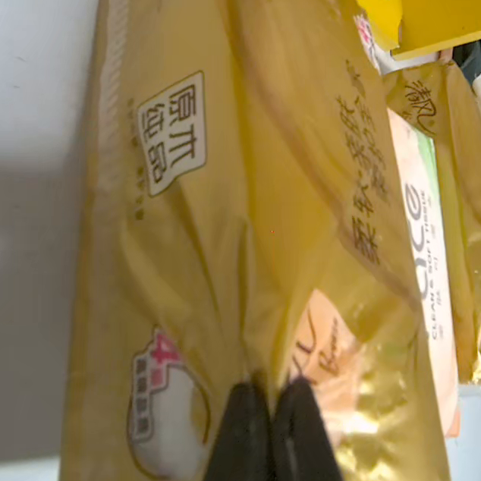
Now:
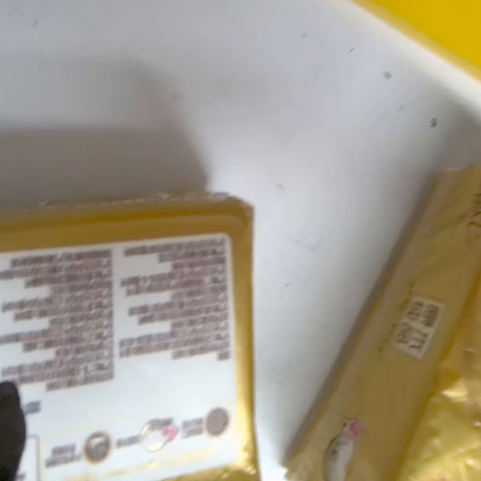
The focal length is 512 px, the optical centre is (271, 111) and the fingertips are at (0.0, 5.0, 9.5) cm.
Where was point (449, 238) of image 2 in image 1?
[160, 13]
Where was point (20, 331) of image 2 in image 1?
out of view
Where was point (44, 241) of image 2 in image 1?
out of view
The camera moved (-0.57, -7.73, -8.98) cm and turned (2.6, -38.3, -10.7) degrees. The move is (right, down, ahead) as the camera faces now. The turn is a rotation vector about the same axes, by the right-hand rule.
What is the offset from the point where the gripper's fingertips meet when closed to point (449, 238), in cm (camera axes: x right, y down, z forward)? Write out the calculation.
Same point in image 1: (160, 13)
Lens distortion: small
Without the rotation = (160, 13) rotated by (-2.6, 38.3, 10.7) degrees = (540, 44)
Parallax in y = 44 − 238 = -194 px
Pixels from centre = 44 − 111 = -67 px
Depth = (focal length × move down − pixels from centre × move ahead) / parallax = (512 × (-7.73) − (-67) × (-8.98)) / (-194) = (-3957.76 − 601.66) / (-194) = -4559.42 / (-194) = 23.5 cm
Right of the camera ≈ 8.2 cm
Down from the camera ≈ 5.5 cm
From the fingertips = (right, down, depth) − fingertips = (8.2, 5.5, 23.5) − (0.0, 5.0, 9.5) = (8.2, 0.5, 14.0) cm
Would the fingertips close on that exact spot? no
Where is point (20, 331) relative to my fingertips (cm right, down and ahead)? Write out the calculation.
Same point in image 1: out of view, so can't triangulate
Depth by eye ≈ 14.2 cm
Right of the camera ≈ -7.0 cm
Down from the camera ≈ 5.7 cm
From the fingertips = (right, down, depth) − fingertips = (-7.0, 5.7, 14.2) − (0.0, 5.0, 9.5) = (-7.0, 0.7, 4.7) cm
Would the fingertips close on that exact spot? no
